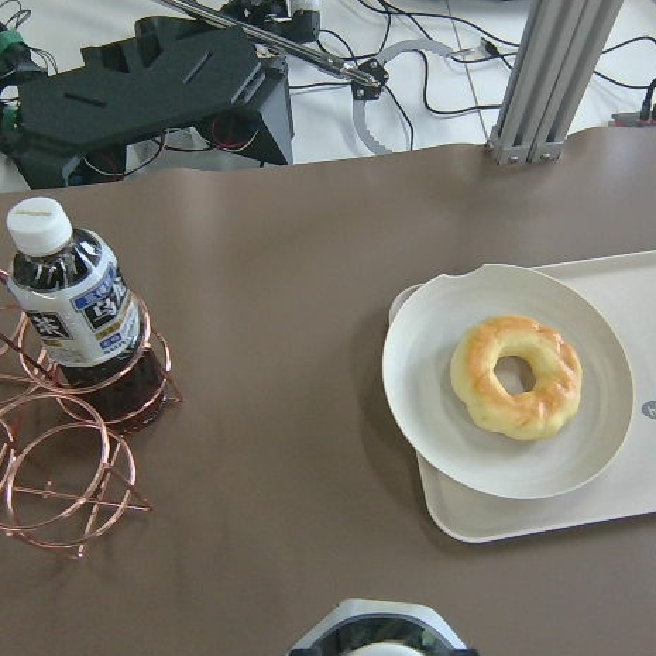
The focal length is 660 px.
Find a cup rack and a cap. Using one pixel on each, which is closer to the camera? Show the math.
Cup rack: pixel (4, 449), depth ≈ 52.0 cm
Cap: pixel (38, 226), depth ≈ 35.6 cm
Comparison: 35.6 < 52.0
Answer: cap
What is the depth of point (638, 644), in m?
0.454
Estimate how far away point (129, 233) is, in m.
0.614
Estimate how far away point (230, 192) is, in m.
0.635
